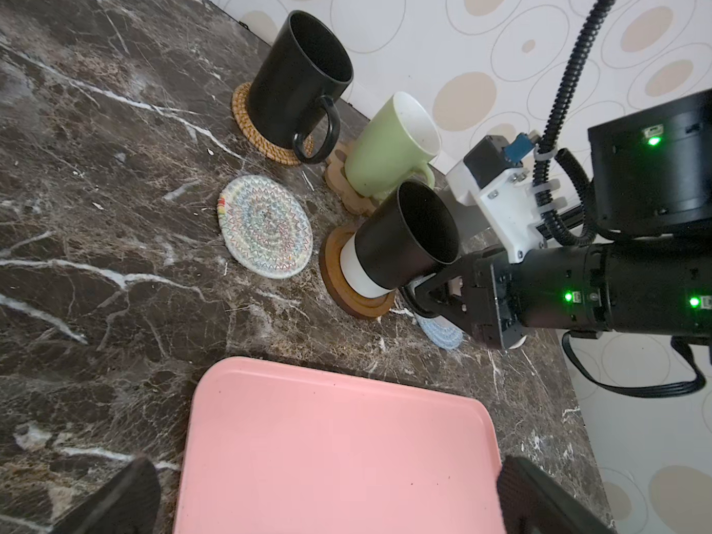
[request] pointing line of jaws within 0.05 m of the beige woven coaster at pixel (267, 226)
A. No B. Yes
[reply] A
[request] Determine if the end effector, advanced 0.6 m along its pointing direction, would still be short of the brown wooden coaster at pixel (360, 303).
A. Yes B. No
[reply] B
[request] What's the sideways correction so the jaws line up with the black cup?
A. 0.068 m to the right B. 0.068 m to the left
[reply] A
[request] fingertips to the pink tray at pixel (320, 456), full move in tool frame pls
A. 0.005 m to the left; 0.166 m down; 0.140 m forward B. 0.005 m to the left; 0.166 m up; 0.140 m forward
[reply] A
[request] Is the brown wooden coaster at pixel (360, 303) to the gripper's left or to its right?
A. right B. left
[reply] A
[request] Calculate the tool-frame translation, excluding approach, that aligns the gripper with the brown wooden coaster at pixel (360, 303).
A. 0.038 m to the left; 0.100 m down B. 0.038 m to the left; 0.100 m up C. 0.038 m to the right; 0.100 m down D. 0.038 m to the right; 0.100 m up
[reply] C
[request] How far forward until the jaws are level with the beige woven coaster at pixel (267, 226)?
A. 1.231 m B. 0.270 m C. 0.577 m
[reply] B
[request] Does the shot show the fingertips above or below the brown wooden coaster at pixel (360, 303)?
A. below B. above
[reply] A
